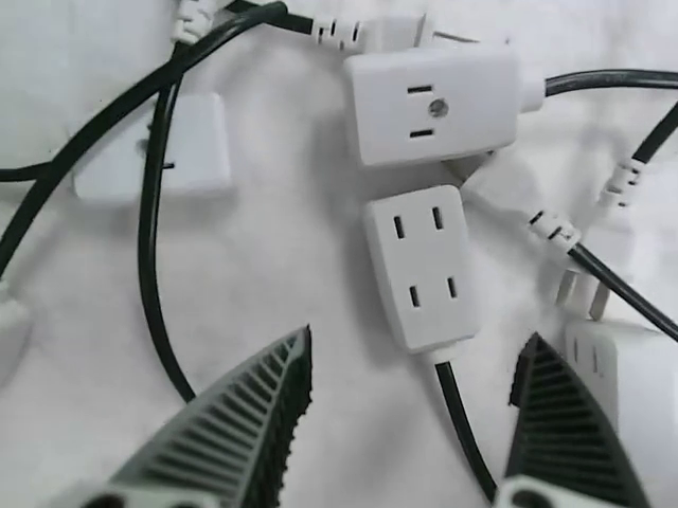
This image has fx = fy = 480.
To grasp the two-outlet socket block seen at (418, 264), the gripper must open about 1 inch.
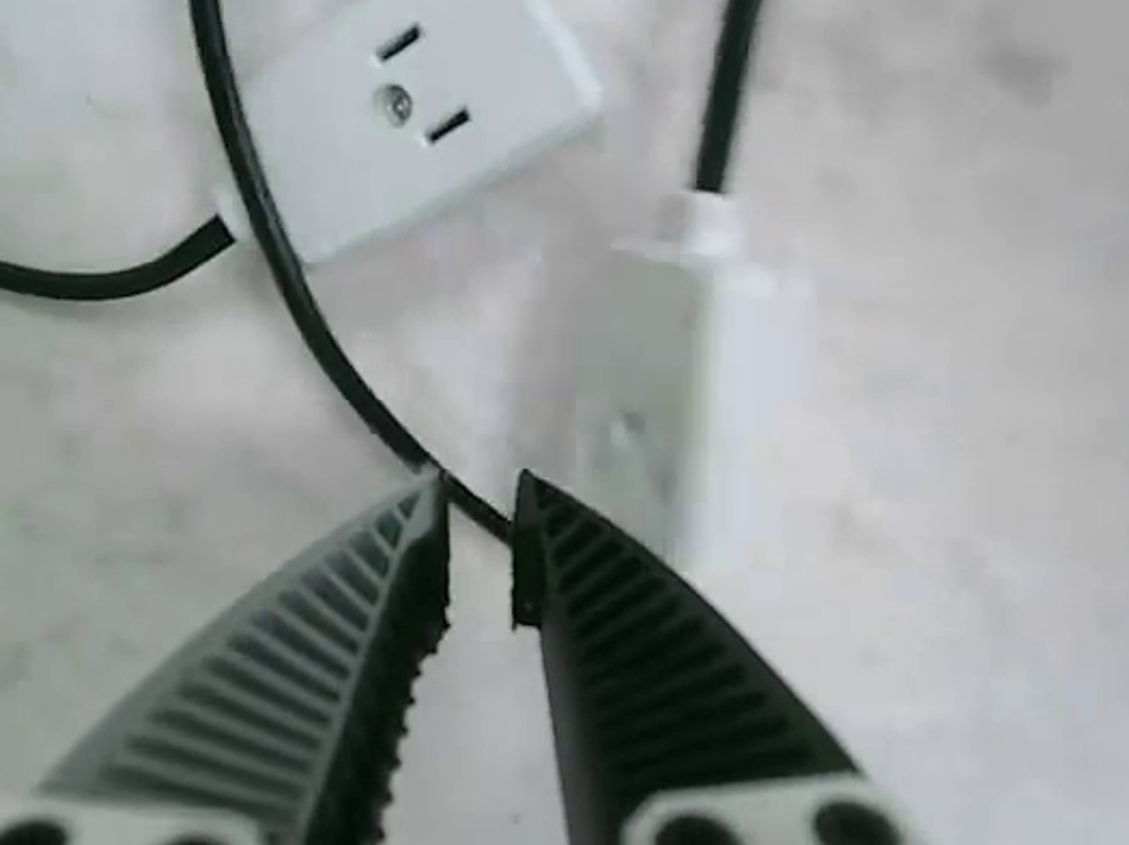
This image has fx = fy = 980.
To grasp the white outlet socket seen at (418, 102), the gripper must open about 1 inch.
